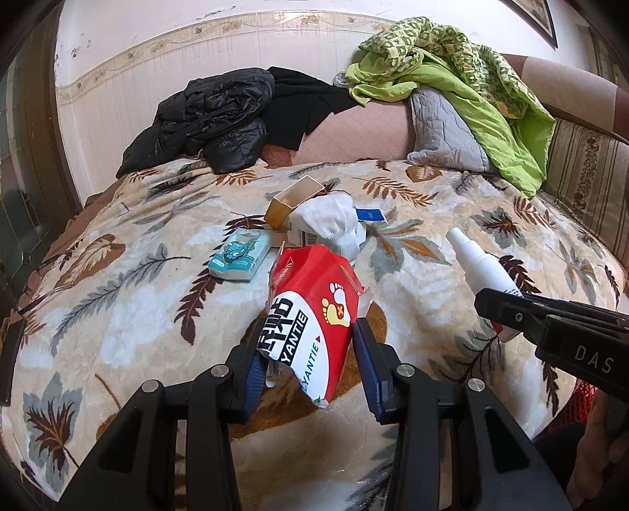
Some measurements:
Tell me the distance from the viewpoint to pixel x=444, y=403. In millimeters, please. 60 millimeters
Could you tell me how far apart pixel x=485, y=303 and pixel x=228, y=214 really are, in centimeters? 36.3 centimeters
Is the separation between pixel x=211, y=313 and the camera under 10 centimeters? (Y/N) N
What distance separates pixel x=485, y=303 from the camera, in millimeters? 122 millimeters
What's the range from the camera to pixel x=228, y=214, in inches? 14.5 inches
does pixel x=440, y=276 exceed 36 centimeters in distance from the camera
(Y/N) N
